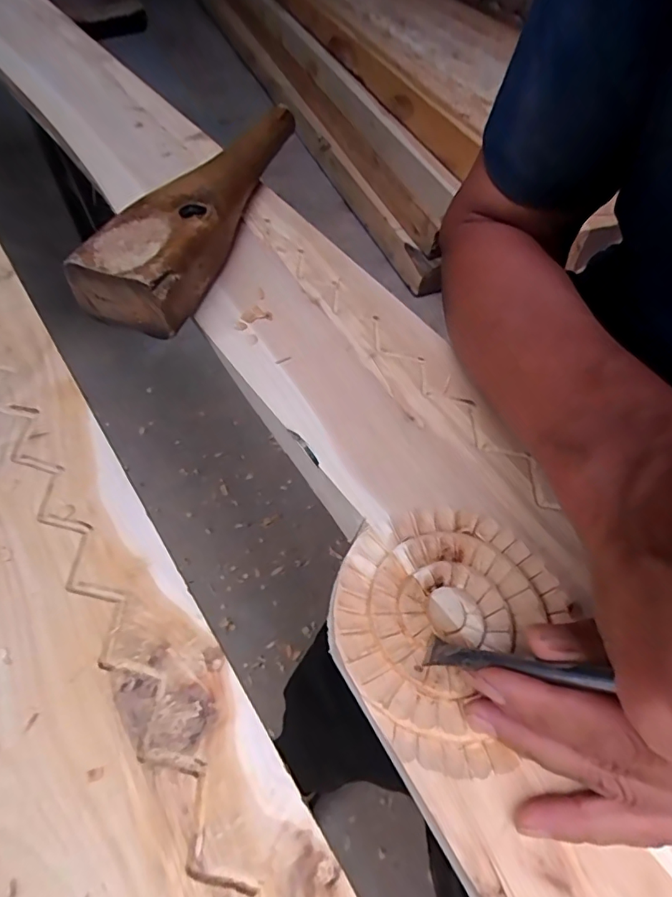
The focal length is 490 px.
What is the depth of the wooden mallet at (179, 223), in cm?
37.3
